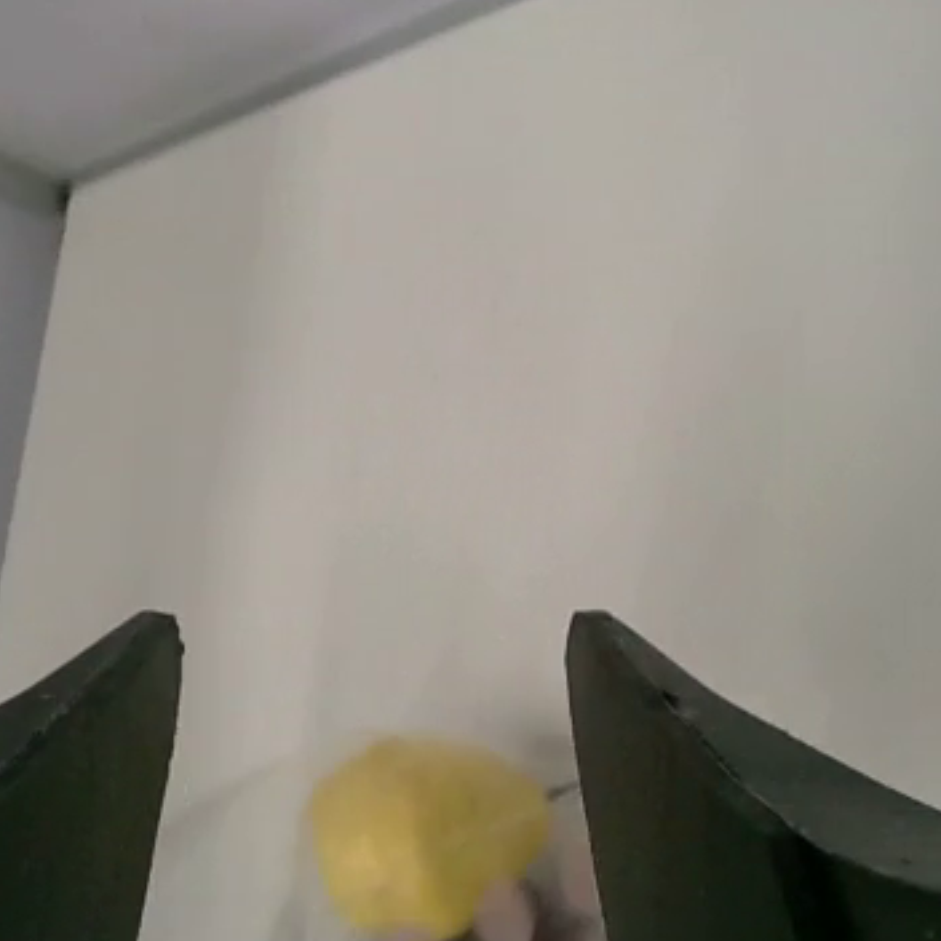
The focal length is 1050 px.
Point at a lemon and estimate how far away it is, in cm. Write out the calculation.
Position in the image: (426, 830)
Opposite edges: (308, 825), (542, 852)
Size in the image = √((542 - 308)² + (852 - 825)²) = 236 px
Actual size ≈ 9.1 cm
Depth = focal length · actual size / size in the image = 1050 · 9.1 / 236 = 40.5 cm
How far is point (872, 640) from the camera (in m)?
0.36
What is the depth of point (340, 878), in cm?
39.0
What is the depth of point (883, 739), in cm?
35.4
